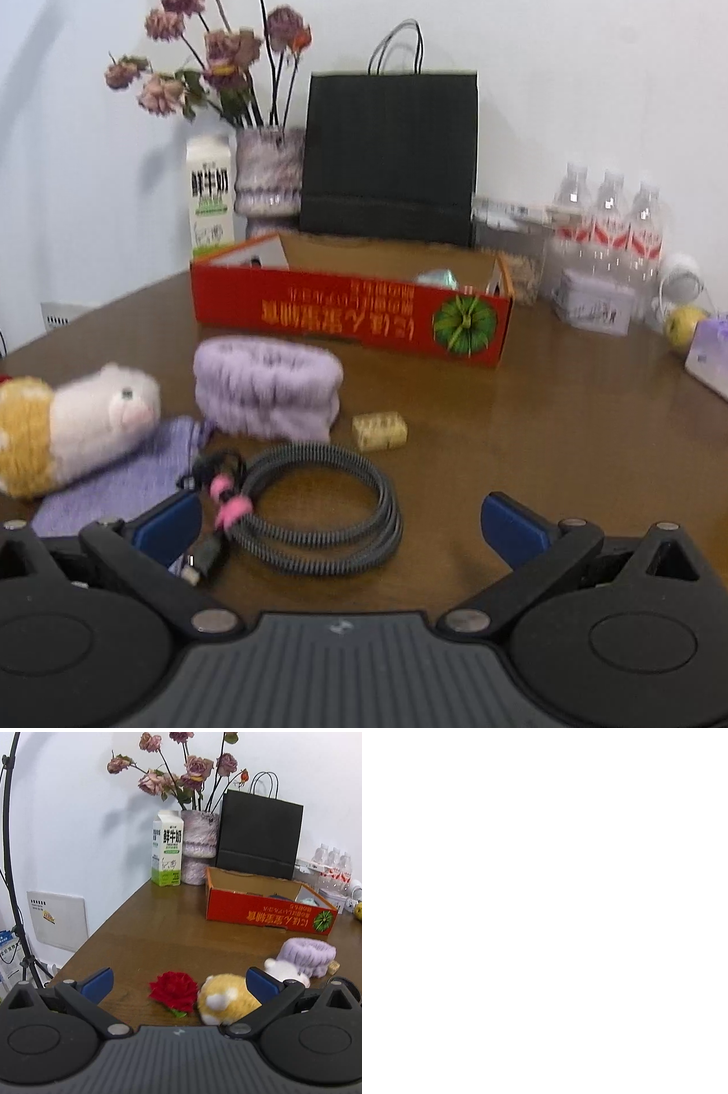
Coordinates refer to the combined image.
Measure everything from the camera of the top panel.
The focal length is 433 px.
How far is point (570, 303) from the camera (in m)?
0.51
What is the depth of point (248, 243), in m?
0.53
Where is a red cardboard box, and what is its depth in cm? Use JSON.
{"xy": [351, 317], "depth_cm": 40.0}
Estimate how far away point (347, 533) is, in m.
0.20
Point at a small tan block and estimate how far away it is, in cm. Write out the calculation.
Pixel: (378, 430)
Endpoints: (352, 435), (407, 427)
Span in the image = sqrt((407 - 352)^2 + (435 - 427)^2) = 56 px
Actual span ≈ 3.6 cm
Depth = focal length * actual span / span in the image = 433 * 3.6 / 56 = 27.8 cm
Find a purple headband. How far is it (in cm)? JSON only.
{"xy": [267, 385], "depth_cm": 24.9}
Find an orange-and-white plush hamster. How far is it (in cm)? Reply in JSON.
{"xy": [64, 424], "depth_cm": 19.6}
